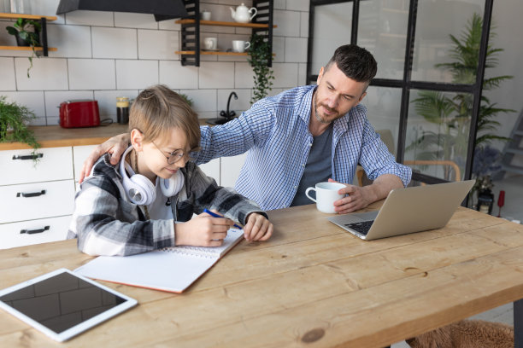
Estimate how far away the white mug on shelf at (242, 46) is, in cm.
351.4
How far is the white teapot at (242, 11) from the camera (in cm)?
344.9
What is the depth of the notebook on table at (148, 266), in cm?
105.8
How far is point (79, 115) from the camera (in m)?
3.006
